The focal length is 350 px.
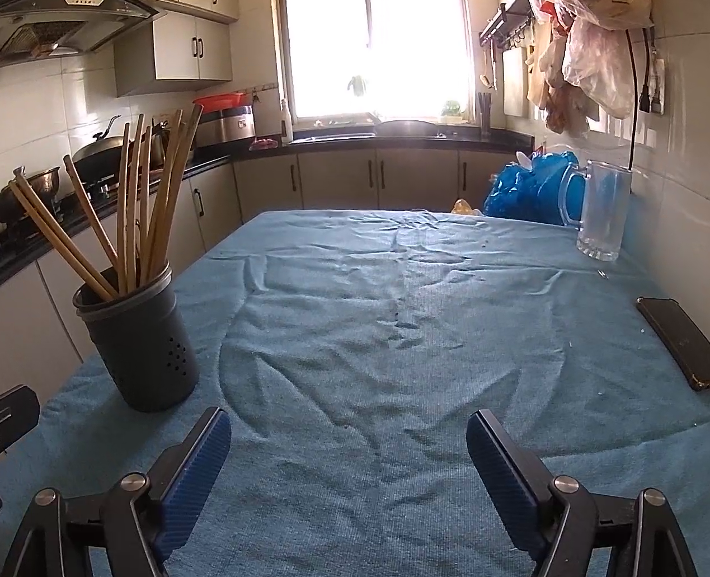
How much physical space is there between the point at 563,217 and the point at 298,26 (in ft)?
6.992

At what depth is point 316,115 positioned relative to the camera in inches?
79.51

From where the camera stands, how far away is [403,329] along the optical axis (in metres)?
0.314

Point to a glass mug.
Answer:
(603, 212)

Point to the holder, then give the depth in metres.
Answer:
(139, 338), 0.202 metres

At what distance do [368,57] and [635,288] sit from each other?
2021 millimetres

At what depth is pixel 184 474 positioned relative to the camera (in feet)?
0.234

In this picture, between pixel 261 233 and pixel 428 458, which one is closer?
pixel 428 458

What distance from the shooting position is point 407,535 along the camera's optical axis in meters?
0.145

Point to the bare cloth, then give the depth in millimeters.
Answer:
[410, 324], 321 millimeters

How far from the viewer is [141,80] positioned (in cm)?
123.0

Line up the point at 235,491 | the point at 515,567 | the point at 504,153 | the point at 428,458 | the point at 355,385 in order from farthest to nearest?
1. the point at 504,153
2. the point at 355,385
3. the point at 428,458
4. the point at 235,491
5. the point at 515,567

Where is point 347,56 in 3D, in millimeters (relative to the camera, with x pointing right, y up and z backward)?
(-37, 1458, -1795)

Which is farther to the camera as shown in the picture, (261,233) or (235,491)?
(261,233)

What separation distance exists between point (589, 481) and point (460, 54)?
2184 mm

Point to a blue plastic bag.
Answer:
[531,187]

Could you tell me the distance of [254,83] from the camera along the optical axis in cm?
186.5

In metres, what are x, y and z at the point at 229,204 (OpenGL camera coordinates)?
(-0.625, 0.429, -1.611)

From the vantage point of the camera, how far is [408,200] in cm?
153.8

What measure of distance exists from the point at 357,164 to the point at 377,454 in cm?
147.1

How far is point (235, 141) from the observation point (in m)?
1.559

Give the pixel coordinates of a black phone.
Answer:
(685, 343)
